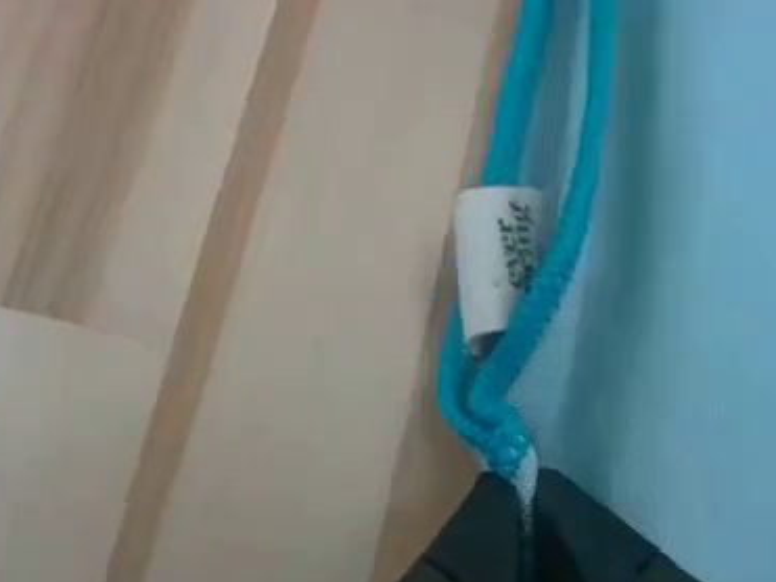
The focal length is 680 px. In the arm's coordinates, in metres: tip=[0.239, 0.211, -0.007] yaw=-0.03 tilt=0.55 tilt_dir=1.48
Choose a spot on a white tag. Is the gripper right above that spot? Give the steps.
White tag: at (494, 208)
Where the gripper would land: (504, 497)
Gap right in the picture ~ -0.001 m
Gap up in the picture ~ 0.048 m
Picture right, in the arm's axes = (cos(yaw), sin(yaw)) = (cos(-0.03), sin(-0.03)) = (1.000, -0.030)
Picture up, in the arm's axes = (-sin(yaw), cos(yaw)) = (0.030, 1.000)
Move = gap right * picture right + gap up * picture up = -0.001 * (1.000, -0.030) + 0.048 * (0.030, 1.000) = (0.000, 0.048) m
Target = tip + move = (0.239, 0.211) + (0.000, 0.048) = (0.239, 0.259) m
Length of the move = sqrt(0.000**2 + 0.048**2) = 0.048 m
Lined up (within 0.02 m)? 0.048 >= 0.02, so no
